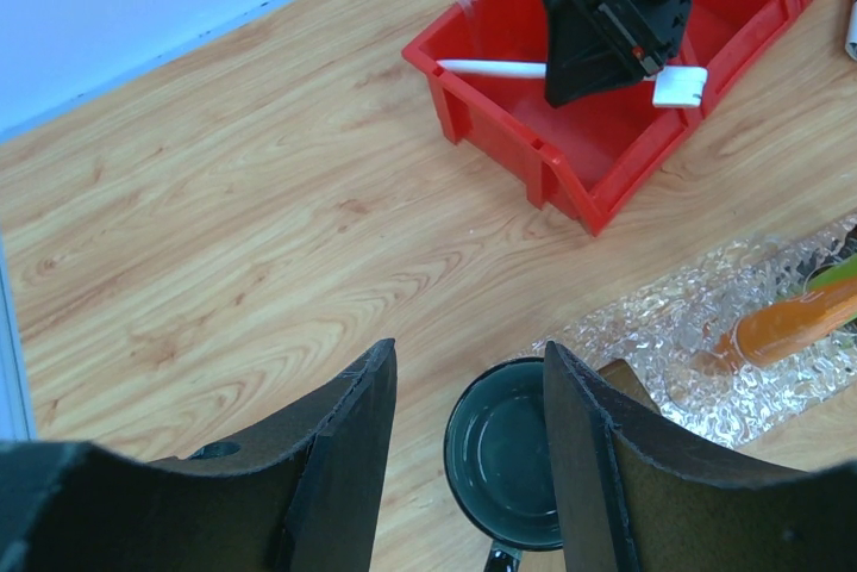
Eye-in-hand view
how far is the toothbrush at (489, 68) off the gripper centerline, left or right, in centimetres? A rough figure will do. 1 to the right
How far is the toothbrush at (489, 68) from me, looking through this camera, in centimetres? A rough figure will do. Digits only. 35
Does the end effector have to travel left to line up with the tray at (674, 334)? no
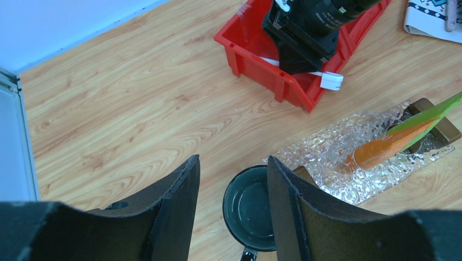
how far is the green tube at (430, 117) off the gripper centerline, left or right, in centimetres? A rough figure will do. 17 to the right
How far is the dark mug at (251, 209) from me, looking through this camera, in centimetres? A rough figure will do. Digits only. 33
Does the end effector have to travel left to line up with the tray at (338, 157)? no
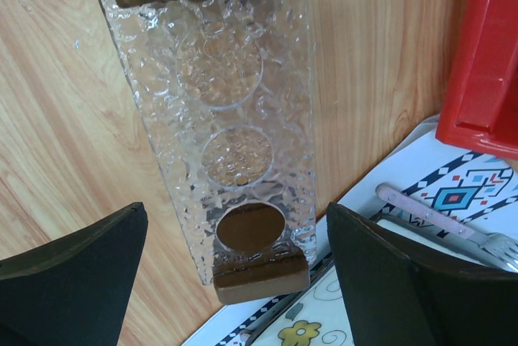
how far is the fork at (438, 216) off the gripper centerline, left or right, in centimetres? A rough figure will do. 18 to the right
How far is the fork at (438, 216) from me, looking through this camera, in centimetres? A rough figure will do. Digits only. 27
